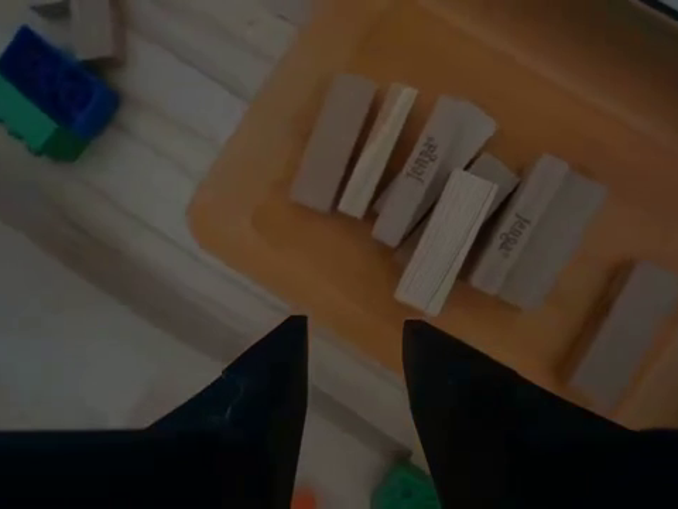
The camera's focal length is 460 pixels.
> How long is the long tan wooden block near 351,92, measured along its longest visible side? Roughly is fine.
7cm
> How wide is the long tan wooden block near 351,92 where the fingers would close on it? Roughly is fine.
2cm
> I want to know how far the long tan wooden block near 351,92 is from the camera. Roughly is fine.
25cm
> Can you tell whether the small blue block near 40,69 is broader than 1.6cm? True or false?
true
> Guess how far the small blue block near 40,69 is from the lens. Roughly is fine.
26cm
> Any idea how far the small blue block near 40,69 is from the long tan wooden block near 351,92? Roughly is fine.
18cm
